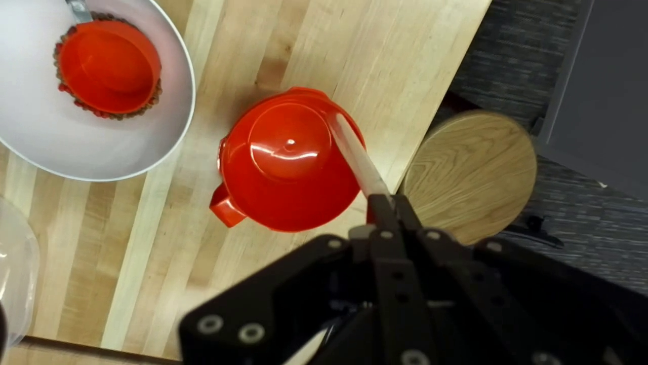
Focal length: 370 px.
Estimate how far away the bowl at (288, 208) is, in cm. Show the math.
Real span: about 14.9 cm
Edge pixels: (282, 231), (296, 87)
Span in pixels = sqrt((296 - 282)^2 + (231 - 87)^2) = 145 px
Distance = focal length * real span / span in pixels = 370 * 14.9 / 145 = 38.0 cm
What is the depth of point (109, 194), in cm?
41.6
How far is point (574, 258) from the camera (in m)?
1.830
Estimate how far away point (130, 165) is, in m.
0.346
